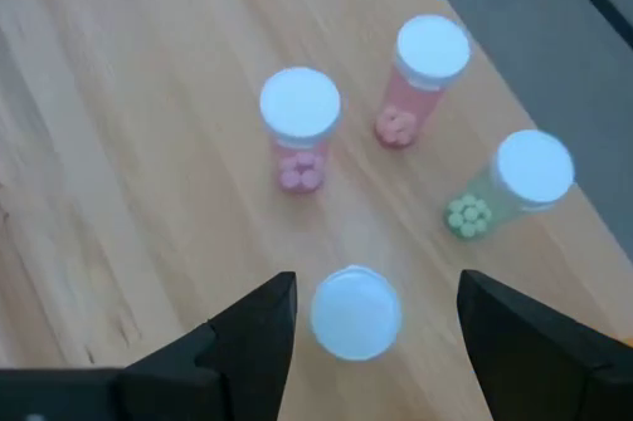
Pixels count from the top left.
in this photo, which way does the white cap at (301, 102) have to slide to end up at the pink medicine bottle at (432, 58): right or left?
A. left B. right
B

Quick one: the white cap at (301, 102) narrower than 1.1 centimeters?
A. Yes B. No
B

